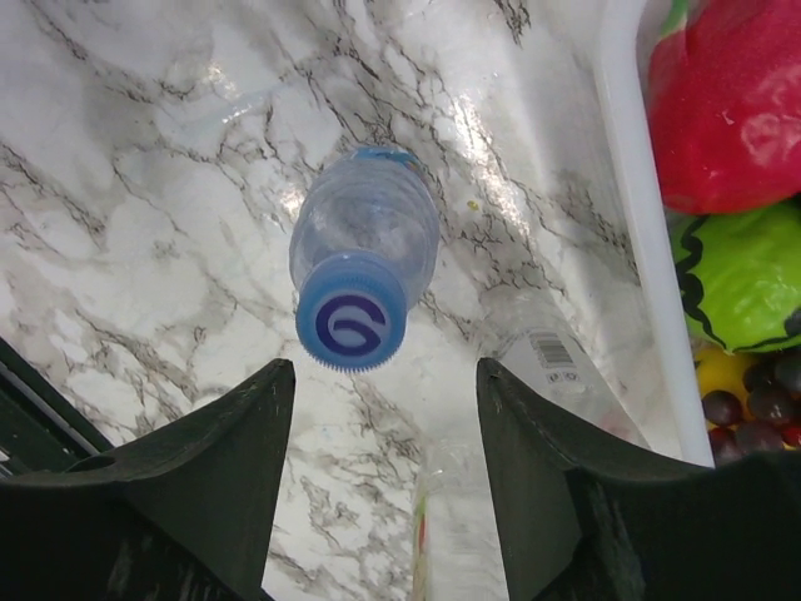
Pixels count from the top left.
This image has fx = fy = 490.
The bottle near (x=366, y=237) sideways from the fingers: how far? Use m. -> 0.006 meters left
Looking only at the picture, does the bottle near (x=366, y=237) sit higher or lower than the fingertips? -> higher
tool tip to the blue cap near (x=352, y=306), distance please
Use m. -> 0.027 meters
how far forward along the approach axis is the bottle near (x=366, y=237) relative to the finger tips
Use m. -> 0.042 meters
